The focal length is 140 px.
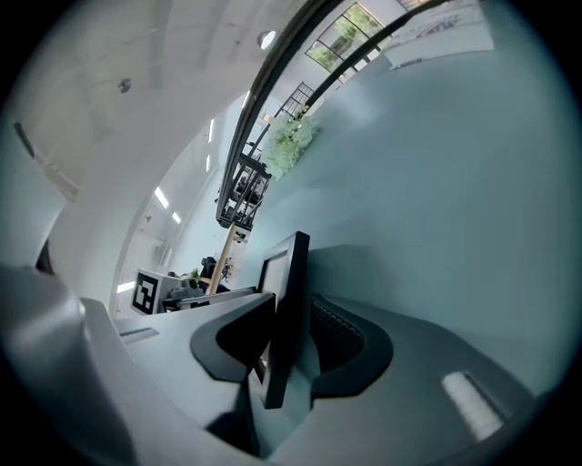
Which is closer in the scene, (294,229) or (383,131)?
(383,131)

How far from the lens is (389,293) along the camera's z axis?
2.42 inches

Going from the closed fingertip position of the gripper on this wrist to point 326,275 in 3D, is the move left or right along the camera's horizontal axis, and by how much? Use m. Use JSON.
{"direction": "right", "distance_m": 0.036}

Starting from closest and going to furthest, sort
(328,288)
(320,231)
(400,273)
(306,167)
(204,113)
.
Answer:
(400,273), (328,288), (320,231), (306,167), (204,113)

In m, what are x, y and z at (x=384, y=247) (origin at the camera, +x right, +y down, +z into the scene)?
(0.058, 0.013, 0.075)

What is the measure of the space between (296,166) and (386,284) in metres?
0.281

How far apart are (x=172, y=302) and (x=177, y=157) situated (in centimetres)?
297.1

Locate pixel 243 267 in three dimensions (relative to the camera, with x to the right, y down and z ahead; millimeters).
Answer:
(-125, 107, 345)

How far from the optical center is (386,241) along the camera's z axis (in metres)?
0.075

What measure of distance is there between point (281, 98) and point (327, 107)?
215.31 inches

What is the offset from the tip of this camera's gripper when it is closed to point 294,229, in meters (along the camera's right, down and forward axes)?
(0.012, -0.049, 0.078)

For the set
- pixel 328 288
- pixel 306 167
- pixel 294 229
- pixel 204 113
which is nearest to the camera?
pixel 328 288

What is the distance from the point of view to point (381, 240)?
0.079 meters

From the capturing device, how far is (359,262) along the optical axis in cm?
8.6

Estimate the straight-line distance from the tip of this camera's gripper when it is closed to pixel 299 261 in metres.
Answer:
0.028

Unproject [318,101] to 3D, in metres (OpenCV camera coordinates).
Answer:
(0.108, -0.480, 0.412)

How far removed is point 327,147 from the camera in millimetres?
195

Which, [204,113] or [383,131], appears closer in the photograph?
[383,131]

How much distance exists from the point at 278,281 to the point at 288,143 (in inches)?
11.06

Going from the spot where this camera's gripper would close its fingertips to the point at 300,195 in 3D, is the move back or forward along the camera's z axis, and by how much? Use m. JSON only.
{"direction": "forward", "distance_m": 0.104}

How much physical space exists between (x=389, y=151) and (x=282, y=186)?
252 mm

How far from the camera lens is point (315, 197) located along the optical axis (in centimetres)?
17.0

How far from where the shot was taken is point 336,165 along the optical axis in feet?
0.515

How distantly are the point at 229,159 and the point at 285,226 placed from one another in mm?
854

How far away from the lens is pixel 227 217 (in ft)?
6.716

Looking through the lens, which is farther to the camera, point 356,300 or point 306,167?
point 306,167

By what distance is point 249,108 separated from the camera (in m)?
0.488
